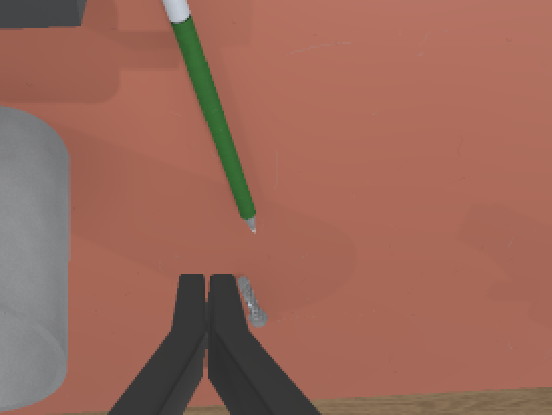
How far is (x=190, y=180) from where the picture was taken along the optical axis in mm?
245

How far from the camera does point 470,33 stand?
8.42 inches

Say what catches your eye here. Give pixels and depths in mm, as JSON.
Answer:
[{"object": "pen", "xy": [208, 95], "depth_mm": 206}, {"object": "bolt", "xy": [252, 303], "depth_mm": 307}]

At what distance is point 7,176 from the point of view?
0.570 ft

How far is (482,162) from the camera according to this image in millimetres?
262

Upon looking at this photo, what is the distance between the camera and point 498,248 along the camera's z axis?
0.309 m

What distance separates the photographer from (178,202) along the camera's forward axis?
0.832ft
